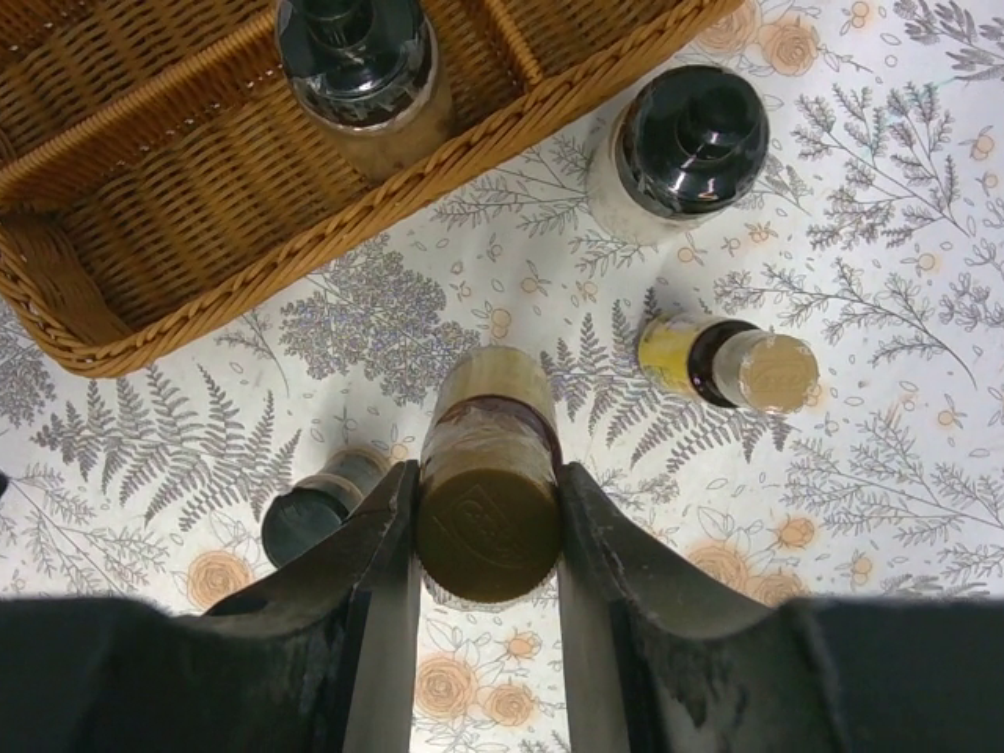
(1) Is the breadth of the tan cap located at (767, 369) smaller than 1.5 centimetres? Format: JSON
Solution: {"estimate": false}
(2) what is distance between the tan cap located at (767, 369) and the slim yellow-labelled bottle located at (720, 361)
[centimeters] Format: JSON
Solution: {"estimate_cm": 2.1}
